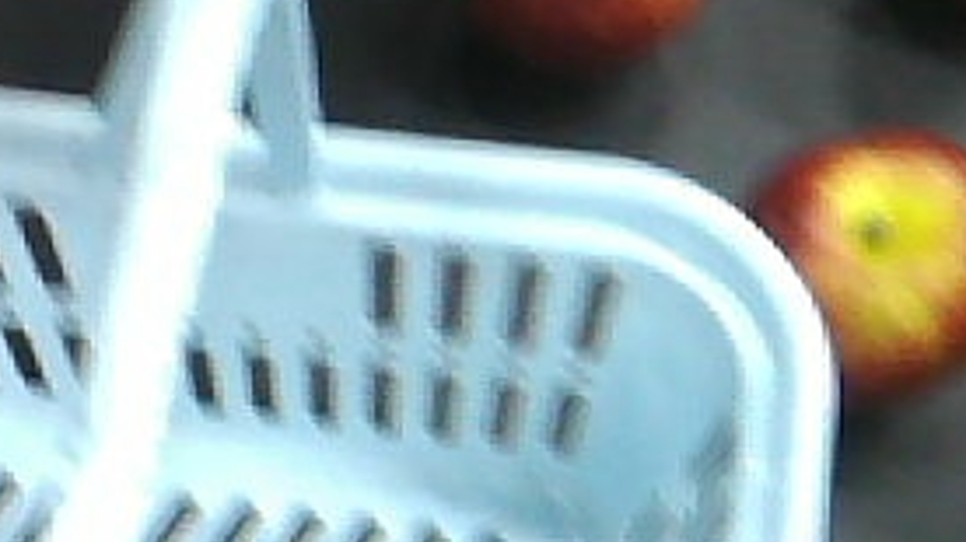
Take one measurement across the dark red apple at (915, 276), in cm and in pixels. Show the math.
True span ≈ 6.6 cm
Opposite edges: (845, 138), (961, 365)
Span in pixels = √((961 − 845)² + (365 − 138)²) = 255 px
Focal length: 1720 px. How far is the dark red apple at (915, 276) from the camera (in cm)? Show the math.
Distance from the camera = focal length × true span ÷ span in pixels = 1720 × 6.6 ÷ 255 = 44.5 cm
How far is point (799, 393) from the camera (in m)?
0.35
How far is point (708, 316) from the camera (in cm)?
36.3
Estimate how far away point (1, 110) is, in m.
0.37
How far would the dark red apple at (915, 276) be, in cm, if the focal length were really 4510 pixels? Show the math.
Distance from the camera = focal length × true span ÷ span in pixels = 4510 × 6.6 ÷ 255 = 116.7 cm
